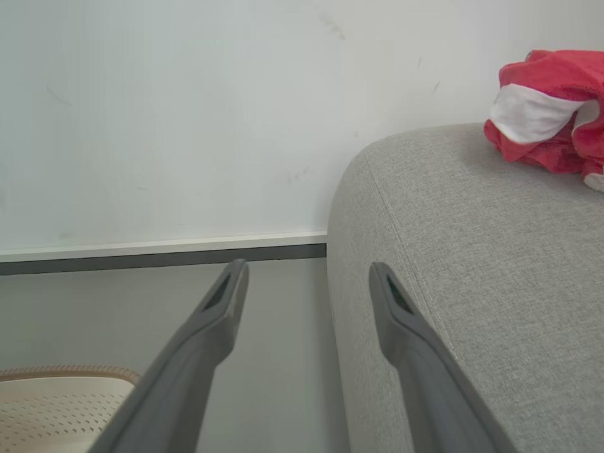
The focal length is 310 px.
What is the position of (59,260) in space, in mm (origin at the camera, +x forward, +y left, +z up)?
(664, 531, -75)

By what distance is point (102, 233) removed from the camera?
2.059 ft

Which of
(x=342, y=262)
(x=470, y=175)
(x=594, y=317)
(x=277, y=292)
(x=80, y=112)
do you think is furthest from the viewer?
(x=277, y=292)

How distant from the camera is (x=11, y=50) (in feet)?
1.419

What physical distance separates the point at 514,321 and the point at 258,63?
0.451m

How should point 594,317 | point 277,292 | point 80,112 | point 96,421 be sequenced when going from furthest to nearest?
1. point 277,292
2. point 80,112
3. point 96,421
4. point 594,317

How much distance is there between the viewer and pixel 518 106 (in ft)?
0.713

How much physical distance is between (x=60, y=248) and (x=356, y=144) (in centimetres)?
63.8

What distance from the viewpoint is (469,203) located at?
23.4 centimetres

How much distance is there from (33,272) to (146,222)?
1.037ft

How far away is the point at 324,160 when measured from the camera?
549 millimetres

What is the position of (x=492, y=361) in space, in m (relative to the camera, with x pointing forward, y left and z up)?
(0.148, -0.098, -0.070)

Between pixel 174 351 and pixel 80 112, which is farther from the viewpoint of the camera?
pixel 80 112

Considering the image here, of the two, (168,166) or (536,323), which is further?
(168,166)

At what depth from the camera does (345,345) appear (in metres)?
0.283

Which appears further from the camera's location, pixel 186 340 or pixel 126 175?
pixel 126 175

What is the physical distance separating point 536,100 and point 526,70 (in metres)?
0.030

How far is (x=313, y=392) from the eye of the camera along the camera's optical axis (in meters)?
0.455

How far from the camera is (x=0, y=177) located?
0.545 metres

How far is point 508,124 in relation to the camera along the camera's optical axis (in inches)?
8.86

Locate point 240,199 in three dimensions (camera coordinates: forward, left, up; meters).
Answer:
(0.592, 0.119, 0.050)

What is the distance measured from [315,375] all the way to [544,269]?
1.288 feet

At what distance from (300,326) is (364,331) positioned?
0.338 meters
